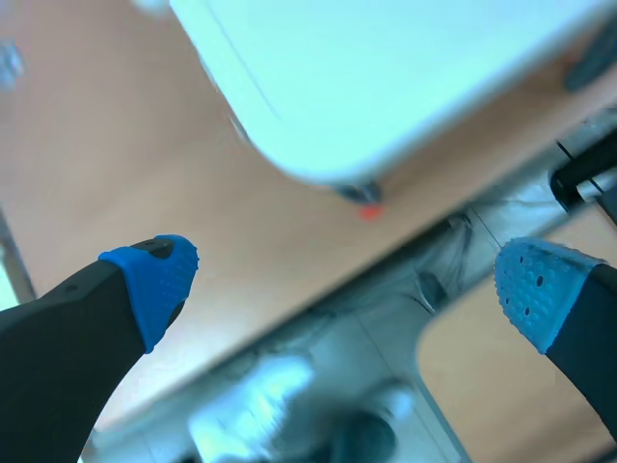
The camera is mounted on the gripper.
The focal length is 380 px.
As seen in the photo, which lies farther from the camera: the spot at pixel (466,367) or the spot at pixel (455,54)?
a: the spot at pixel (466,367)
b: the spot at pixel (455,54)
a
What is the distance between the camera and the spot at pixel (227,445)?
a: 49 inches
b: 8 inches
c: 27 inches
d: 15 inches
c
Which one is farther, camera-wise: the spot at pixel (224,123) or the spot at pixel (384,109)?
a: the spot at pixel (224,123)
b: the spot at pixel (384,109)
a
